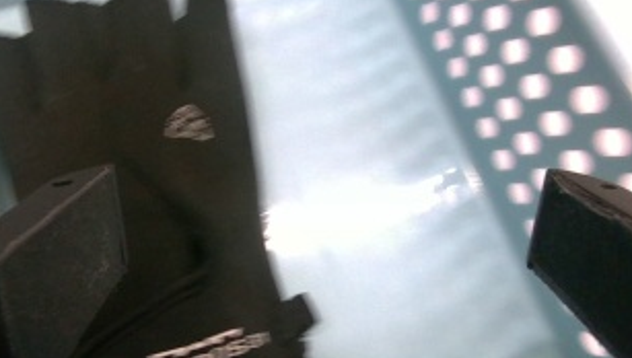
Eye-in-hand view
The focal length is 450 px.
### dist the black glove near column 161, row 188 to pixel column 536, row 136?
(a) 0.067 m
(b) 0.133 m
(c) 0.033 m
b

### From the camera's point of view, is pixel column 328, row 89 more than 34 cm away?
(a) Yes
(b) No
b

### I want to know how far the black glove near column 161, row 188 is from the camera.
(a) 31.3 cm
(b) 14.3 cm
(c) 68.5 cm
b

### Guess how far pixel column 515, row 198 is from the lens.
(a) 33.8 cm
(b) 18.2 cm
b

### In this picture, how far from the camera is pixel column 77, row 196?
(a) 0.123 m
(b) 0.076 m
b

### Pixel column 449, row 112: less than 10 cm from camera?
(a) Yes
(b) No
b

